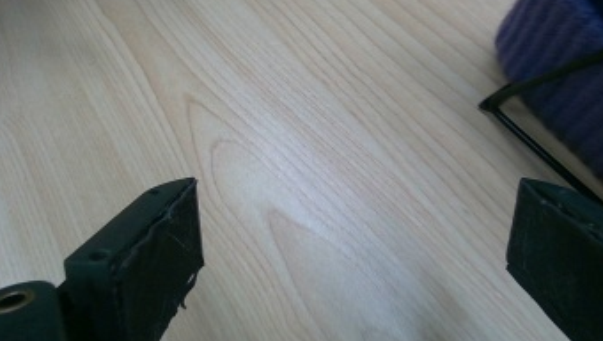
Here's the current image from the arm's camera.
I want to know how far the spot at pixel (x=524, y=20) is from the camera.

14.6 centimeters

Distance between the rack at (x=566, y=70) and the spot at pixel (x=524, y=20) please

3.2 centimeters

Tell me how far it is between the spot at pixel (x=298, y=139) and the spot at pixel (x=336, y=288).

6.7 centimeters

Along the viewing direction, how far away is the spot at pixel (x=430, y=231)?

14.7 centimeters

